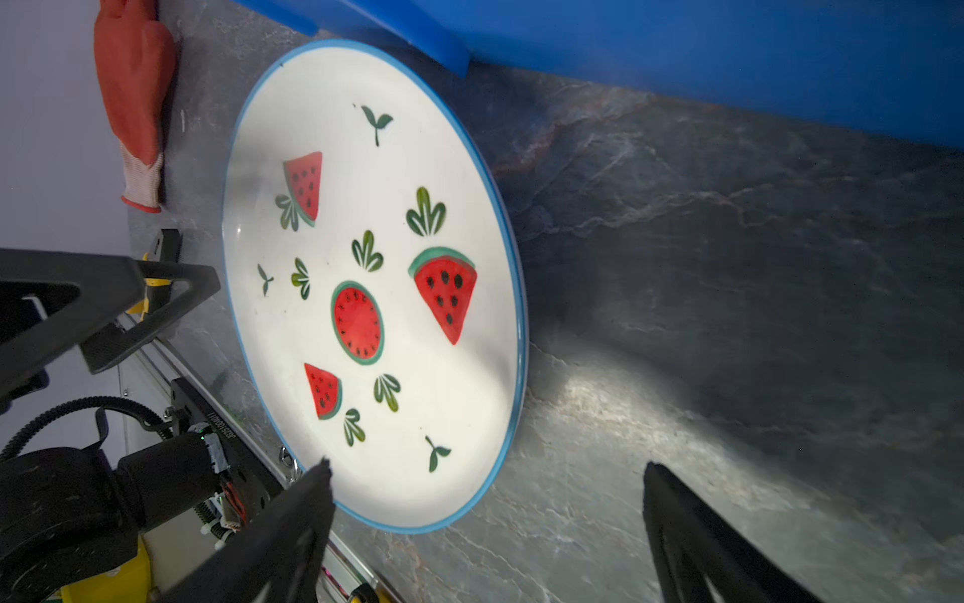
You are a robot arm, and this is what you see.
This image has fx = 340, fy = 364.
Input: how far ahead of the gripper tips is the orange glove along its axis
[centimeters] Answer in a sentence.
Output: The along-axis distance from the fingertips to the orange glove works out to 28.2 cm.
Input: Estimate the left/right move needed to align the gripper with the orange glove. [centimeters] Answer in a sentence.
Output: To line the gripper up with the orange glove, it needs to move 29.5 cm to the left.
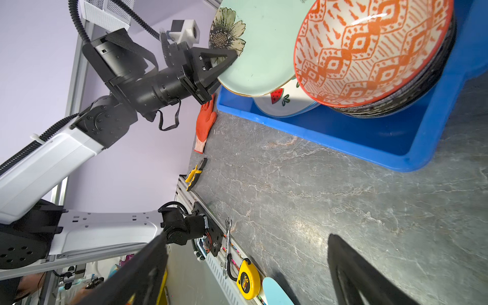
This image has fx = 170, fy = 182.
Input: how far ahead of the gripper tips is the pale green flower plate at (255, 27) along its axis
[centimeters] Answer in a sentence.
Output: The along-axis distance from the fingertips to the pale green flower plate at (255, 27) works out to 29.0 cm.
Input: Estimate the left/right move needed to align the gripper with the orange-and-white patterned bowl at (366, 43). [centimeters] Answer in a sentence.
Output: To line the gripper up with the orange-and-white patterned bowl, it needs to move 13.0 cm to the right.
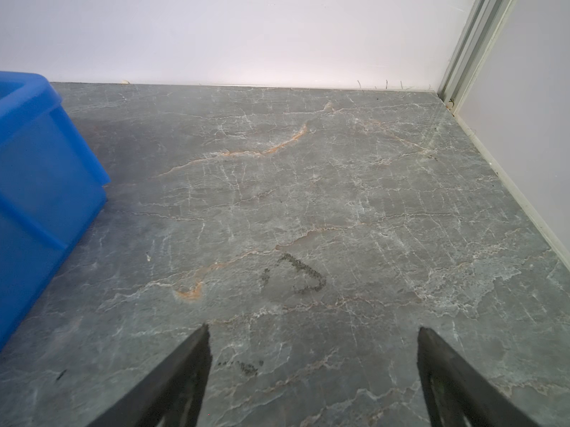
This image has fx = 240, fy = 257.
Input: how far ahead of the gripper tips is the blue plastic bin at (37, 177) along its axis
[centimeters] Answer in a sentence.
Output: The along-axis distance from the fingertips to the blue plastic bin works out to 9.0 cm.
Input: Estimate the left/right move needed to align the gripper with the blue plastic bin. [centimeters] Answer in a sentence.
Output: To line the gripper up with the blue plastic bin, it needs to move 18.1 cm to the left.
